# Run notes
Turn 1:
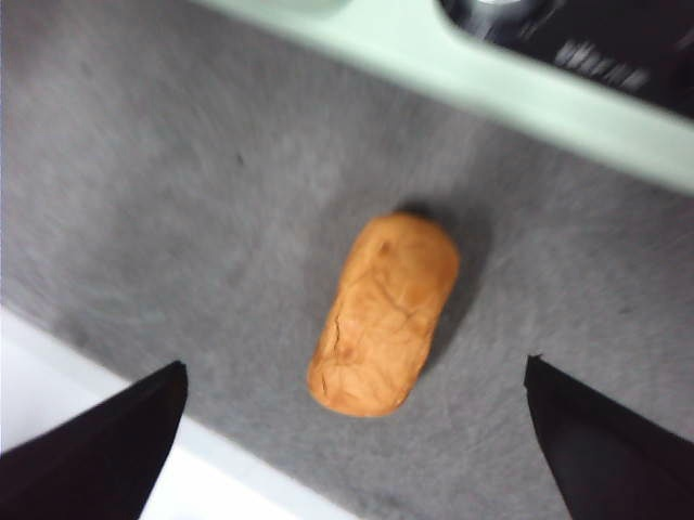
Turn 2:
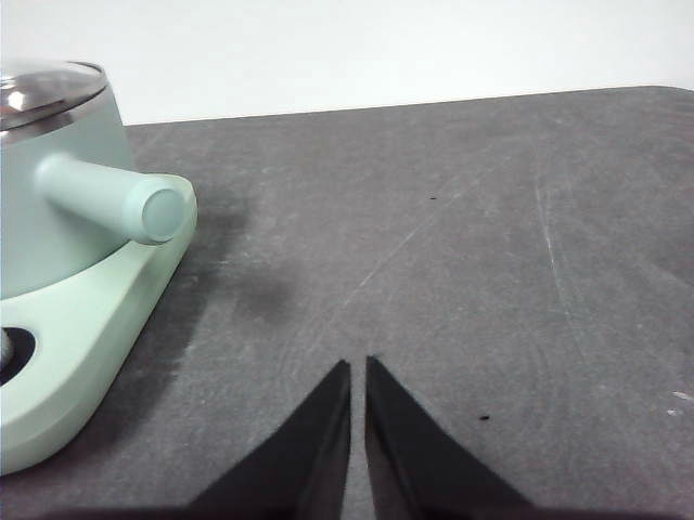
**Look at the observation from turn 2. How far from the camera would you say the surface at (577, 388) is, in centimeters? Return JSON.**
{"value_cm": 26.0}

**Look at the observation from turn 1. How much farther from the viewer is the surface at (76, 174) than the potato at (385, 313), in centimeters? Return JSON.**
{"value_cm": 8.8}

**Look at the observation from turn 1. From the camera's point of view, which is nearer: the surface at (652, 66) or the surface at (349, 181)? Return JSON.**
{"value": "surface at (652, 66)"}

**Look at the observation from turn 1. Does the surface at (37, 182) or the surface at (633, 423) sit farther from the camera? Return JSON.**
{"value": "surface at (37, 182)"}

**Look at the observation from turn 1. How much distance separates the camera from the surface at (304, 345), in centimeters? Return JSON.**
{"value_cm": 25.6}

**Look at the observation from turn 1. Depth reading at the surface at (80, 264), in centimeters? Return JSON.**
{"value_cm": 28.5}

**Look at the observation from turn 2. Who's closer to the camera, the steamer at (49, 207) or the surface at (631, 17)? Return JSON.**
{"value": "steamer at (49, 207)"}

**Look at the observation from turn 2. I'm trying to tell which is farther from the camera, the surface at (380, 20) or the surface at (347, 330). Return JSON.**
{"value": "surface at (380, 20)"}

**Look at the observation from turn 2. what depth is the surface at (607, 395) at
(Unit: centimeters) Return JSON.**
{"value_cm": 25.5}

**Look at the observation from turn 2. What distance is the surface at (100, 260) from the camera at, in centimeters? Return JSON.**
{"value_cm": 29.1}

